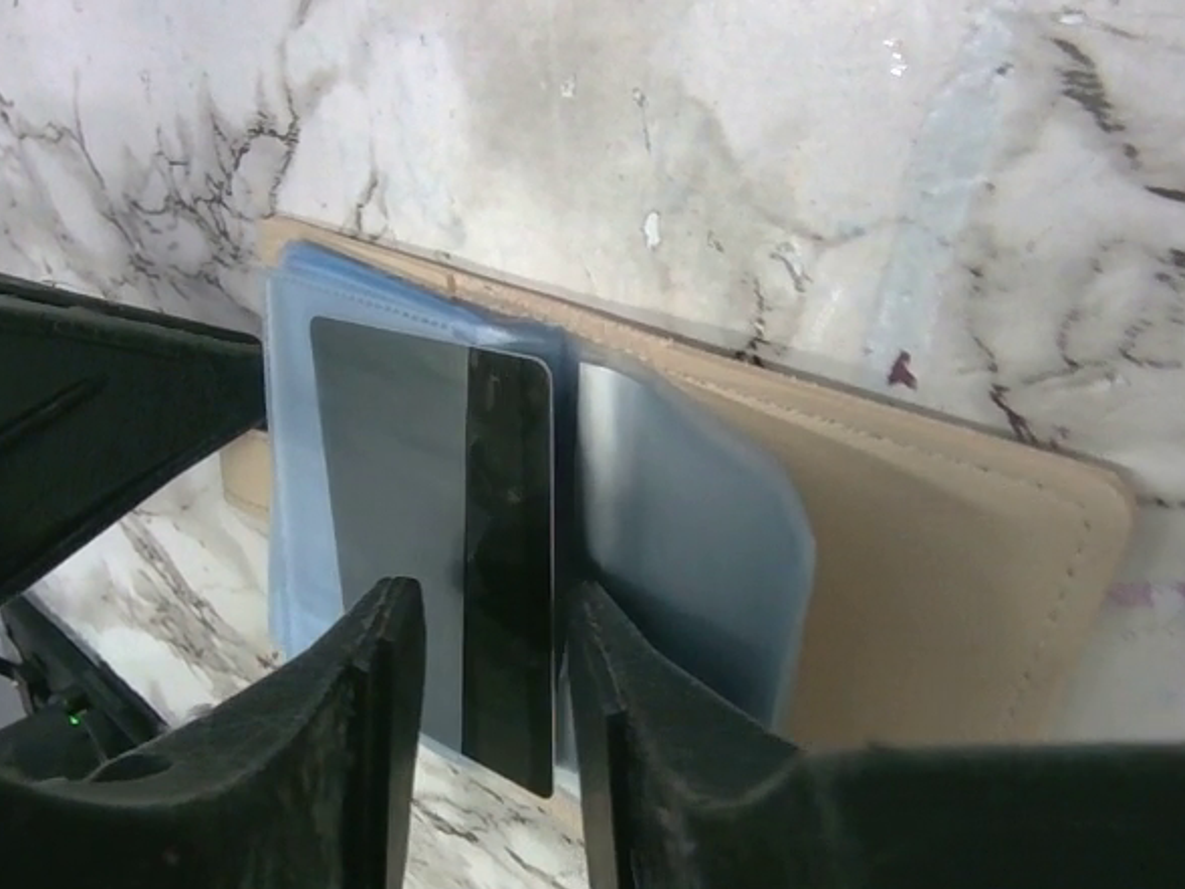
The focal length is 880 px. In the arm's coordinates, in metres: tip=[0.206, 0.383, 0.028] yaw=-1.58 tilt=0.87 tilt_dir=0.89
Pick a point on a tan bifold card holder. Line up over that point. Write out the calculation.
Tan bifold card holder: pixel (974, 525)
Going straight down, the gripper lands at: (502, 595)
Gap right in the image ≈ 0.068 m
Gap up in the image ≈ 0.030 m
Image right, in the arm's axes = (cos(yaw), sin(yaw)) = (cos(-1.58), sin(-1.58)) = (-0.009, -1.000)
Image up, in the arm's axes = (-sin(yaw), cos(yaw)) = (1.000, -0.009)
Move = gap right · image right + gap up · image up = 0.068 · (-0.009, -1.000) + 0.030 · (1.000, -0.009) = (0.029, -0.068) m
New position = tip + move = (0.206, 0.383) + (0.029, -0.068) = (0.235, 0.315) m
Length of the move = √(0.029² + (-0.068)²) = 0.074 m
Lined up before the move (within 0.02 m)? 0.074 ≥ 0.02, so no
